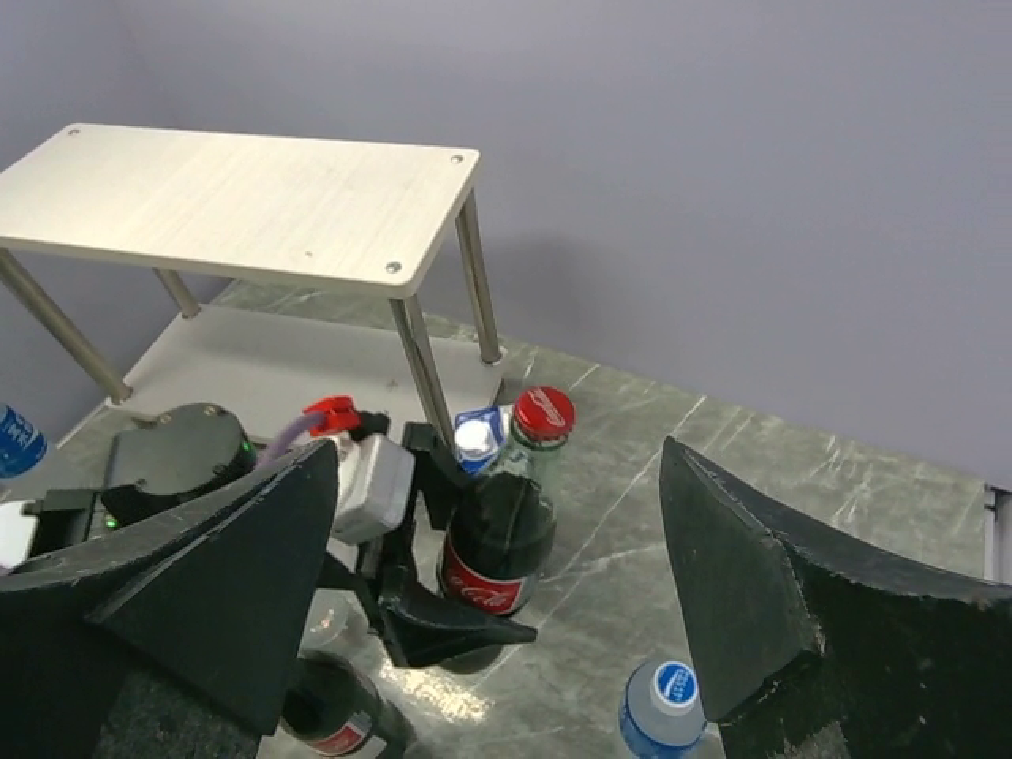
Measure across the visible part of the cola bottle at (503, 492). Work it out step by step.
True size ≈ 4.7 cm
Edge pixels: (474, 480), (554, 515)
Size in pixels = sqrt((554 - 474)^2 + (515 - 480)^2) = 87 px
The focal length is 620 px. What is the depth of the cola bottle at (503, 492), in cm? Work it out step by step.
Depth = focal length * true size / size in pixels = 620 * 4.7 / 87 = 33.5 cm
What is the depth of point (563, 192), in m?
0.700
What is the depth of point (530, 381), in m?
0.862
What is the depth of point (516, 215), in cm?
75.6
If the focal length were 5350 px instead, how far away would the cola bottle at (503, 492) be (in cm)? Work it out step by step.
Depth = focal length * true size / size in pixels = 5350 * 4.7 / 87 = 289.0 cm
